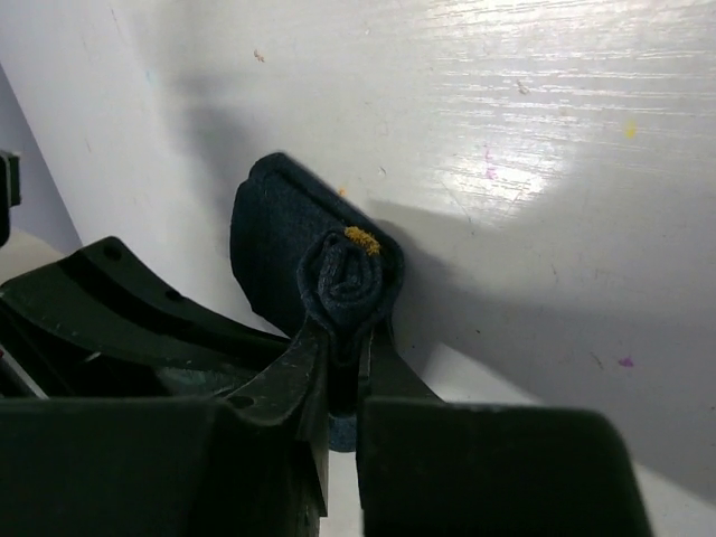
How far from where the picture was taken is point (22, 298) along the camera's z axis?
0.494 ft

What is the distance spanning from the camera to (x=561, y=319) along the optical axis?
110 millimetres

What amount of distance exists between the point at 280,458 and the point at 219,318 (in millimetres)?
132

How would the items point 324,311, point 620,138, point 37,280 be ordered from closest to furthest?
point 620,138 < point 324,311 < point 37,280

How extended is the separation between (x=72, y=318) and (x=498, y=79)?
6.23 inches

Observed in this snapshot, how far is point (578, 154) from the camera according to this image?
9.1 cm

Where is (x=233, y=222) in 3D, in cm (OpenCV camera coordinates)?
(-5.9, -1.9, 19.3)

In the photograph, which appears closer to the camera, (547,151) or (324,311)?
(547,151)

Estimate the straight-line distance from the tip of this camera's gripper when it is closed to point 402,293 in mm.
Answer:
20

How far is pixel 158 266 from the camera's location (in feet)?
1.154

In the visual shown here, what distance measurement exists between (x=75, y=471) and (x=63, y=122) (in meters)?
0.457

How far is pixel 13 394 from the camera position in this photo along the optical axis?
6.18 inches

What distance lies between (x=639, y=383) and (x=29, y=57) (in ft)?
1.617

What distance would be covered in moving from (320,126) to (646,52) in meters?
0.094

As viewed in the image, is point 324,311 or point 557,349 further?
point 324,311

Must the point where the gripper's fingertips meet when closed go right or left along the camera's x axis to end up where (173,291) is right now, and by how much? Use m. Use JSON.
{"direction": "left", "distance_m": 0.078}

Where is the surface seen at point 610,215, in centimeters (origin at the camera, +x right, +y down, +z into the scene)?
(5.1, -1.1, 9.1)

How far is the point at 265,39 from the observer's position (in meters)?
0.146

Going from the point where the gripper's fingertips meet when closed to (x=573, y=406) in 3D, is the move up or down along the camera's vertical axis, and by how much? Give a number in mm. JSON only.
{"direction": "down", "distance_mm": 19}

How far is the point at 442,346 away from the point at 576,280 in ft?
0.180

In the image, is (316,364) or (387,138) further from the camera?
(387,138)

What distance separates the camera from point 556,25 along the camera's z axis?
0.084m

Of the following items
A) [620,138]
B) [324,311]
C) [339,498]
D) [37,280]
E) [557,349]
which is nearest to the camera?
[620,138]

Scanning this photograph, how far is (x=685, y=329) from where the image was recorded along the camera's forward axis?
0.090m

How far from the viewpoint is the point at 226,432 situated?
0.139ft

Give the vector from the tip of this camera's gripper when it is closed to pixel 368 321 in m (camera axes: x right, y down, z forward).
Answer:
(0.006, -0.002, -0.017)

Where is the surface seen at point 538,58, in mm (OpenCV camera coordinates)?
(35, -42, 89)
